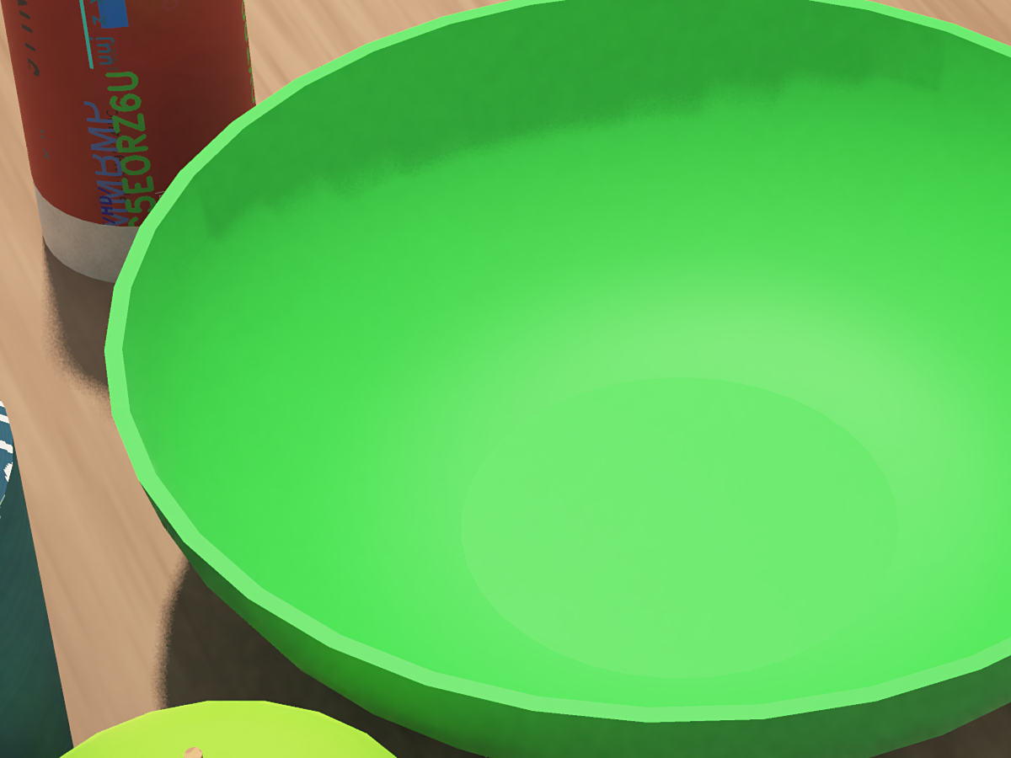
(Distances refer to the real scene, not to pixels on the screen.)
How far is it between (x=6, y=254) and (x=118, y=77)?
61 mm

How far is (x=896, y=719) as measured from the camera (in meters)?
0.460

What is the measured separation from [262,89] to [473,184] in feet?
0.300

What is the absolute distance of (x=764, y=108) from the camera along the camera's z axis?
1.976 feet

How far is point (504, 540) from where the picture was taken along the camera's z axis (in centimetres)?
55.6

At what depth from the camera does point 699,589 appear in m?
0.545

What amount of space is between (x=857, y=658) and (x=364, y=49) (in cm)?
15.2

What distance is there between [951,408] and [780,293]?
0.044 m

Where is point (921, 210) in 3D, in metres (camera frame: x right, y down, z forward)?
(0.080, -0.032, 0.591)

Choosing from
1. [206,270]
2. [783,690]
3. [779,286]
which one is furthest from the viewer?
[779,286]

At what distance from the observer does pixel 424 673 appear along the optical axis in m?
0.461

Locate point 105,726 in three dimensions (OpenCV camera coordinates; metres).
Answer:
(-0.069, 0.060, 0.531)

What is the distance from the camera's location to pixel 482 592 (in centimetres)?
54.7

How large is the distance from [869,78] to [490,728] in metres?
0.186

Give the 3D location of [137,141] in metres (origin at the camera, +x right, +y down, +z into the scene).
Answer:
(-0.072, -0.046, 0.600)

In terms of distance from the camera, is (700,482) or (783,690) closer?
(783,690)

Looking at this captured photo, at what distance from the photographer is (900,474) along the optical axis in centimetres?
56.5

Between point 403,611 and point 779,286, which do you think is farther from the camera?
point 779,286

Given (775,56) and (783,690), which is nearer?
(783,690)

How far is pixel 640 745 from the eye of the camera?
1.501ft

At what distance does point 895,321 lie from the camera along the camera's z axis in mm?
587

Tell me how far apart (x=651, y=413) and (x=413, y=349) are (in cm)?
4.7

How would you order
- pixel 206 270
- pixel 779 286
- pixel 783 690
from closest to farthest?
pixel 783 690
pixel 206 270
pixel 779 286
